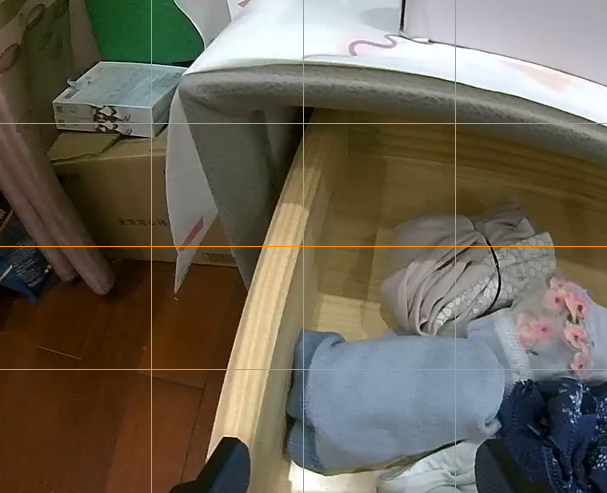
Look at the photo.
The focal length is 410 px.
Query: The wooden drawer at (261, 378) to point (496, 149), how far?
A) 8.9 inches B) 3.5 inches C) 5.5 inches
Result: A) 8.9 inches
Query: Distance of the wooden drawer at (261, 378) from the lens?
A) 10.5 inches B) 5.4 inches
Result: B) 5.4 inches
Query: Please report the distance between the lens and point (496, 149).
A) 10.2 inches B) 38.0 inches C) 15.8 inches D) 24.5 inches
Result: A) 10.2 inches
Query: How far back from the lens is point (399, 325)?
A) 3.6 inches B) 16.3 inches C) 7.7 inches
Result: C) 7.7 inches
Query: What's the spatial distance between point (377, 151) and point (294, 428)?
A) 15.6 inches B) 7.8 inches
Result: B) 7.8 inches
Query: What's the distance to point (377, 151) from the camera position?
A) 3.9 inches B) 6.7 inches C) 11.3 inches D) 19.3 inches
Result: C) 11.3 inches
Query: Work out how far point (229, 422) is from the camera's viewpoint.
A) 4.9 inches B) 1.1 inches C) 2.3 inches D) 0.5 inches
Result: A) 4.9 inches
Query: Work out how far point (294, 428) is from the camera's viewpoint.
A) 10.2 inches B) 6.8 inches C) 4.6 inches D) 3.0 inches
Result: B) 6.8 inches
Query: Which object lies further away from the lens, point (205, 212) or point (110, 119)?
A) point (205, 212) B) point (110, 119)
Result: B) point (110, 119)
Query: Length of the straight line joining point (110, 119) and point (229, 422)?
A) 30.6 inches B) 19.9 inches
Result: B) 19.9 inches
